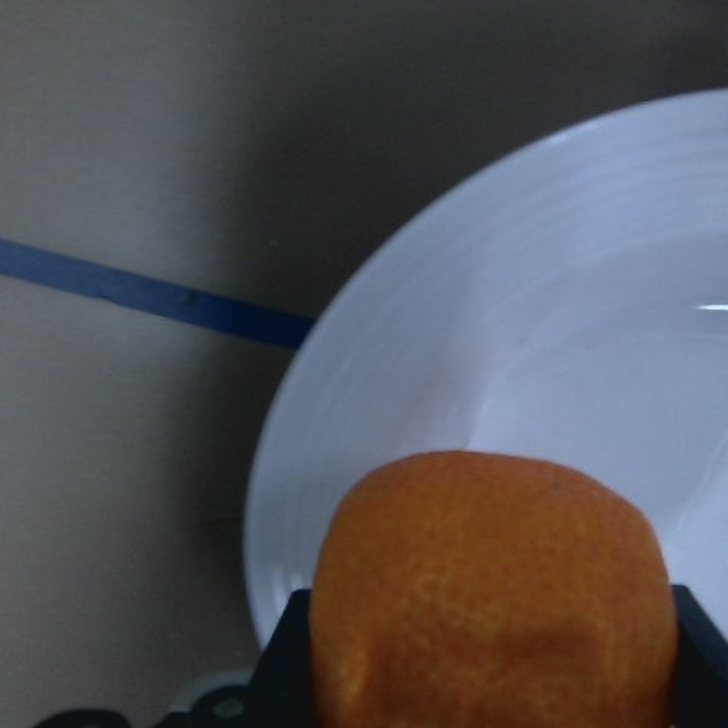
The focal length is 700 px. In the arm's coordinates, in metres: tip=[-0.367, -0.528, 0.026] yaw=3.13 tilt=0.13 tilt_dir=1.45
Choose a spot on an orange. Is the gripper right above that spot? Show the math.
Orange: pixel (493, 587)
Going straight down, the gripper lands at: (474, 523)
Error right in the picture ≈ 0.000 m
Error up in the picture ≈ 0.029 m, ignoring height (the point only appears below the landing spot because of the viewpoint)
Picture right, in the arm's axes = (cos(yaw), sin(yaw)) = (cos(3.13), sin(3.13)) = (-1.000, 0.012)
Picture up, in the arm's axes = (-sin(yaw), cos(yaw)) = (-0.012, -1.000)
Move = error right × picture right + error up × picture up = 0.000 × (-1.000, 0.012) + 0.029 × (-0.012, -1.000) = (0.000, -0.029) m
Target = tip + move = (-0.367, -0.528) + (0.000, -0.029) = (-0.367, -0.557) m
Length of the move = √(0.000² + (-0.029)²) = 0.029 m
Lined up (within 0.02 m)? 0.029 ≥ 0.02, so no
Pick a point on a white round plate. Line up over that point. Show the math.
White round plate: pixel (658, 302)
Going straight down, the gripper lands at: (474, 523)
Error right in the picture ≈ 0.045 m
Error up in the picture ≈ 0.068 m
Picture right, in the arm's axes = (cos(yaw), sin(yaw)) = (cos(3.13), sin(3.13)) = (-1.000, 0.012)
Picture up, in the arm's axes = (-sin(yaw), cos(yaw)) = (-0.012, -1.000)
Move = error right × picture right + error up × picture up = 0.045 × (-1.000, 0.012) + 0.068 × (-0.012, -1.000) = (-0.046, -0.067) m
Target = tip + move = (-0.367, -0.528) + (-0.046, -0.067) = (-0.413, -0.595) m
Length of the move = √((-0.046)² + (-0.067)²) = 0.081 m
Lined up before moving (within 0.02 m)? 0.081 ≥ 0.02, so no
